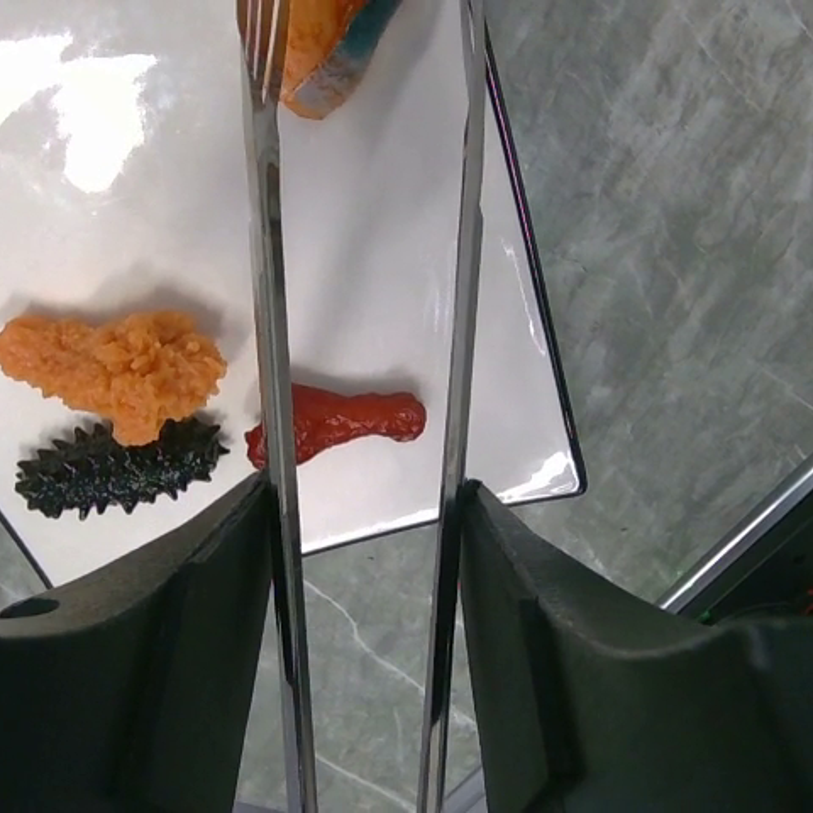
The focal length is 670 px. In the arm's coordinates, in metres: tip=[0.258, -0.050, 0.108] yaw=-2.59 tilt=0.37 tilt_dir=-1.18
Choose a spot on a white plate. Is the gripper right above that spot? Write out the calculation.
White plate: at (48, 148)
Going straight down, the gripper lands at: (363, 333)
Gap right in the image ≈ -0.090 m
Gap up in the image ≈ 0.061 m
Image right, in the arm's axes = (cos(yaw), sin(yaw)) = (cos(-2.59), sin(-2.59)) = (-0.852, -0.524)
Image up, in the arm's axes = (-sin(yaw), cos(yaw)) = (0.524, -0.852)
Move = gap right * image right + gap up * image up = -0.090 * (-0.852, -0.524) + 0.061 * (0.524, -0.852) = (0.109, -0.005) m
Target = tip + move = (0.258, -0.050) + (0.109, -0.005) = (0.367, -0.055) m
Distance to move = sqrt(0.109^2 + (-0.005)^2) = 0.109 m
Lined up (within 0.02 m)? 0.109 >= 0.02, so no
